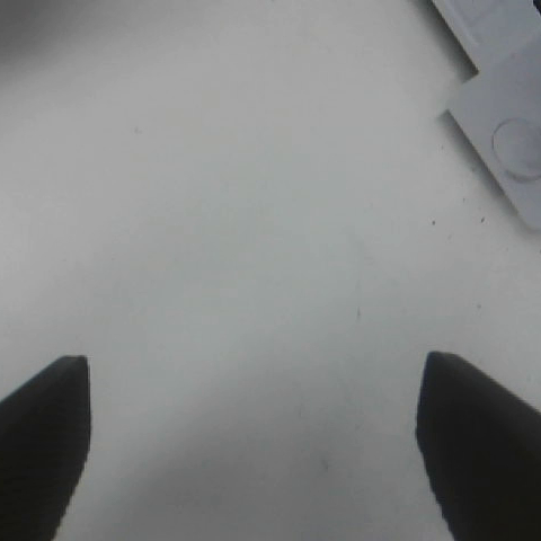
tool-frame move to the round button: right by 0.146 m, up by 0.014 m, forward by 0.196 m
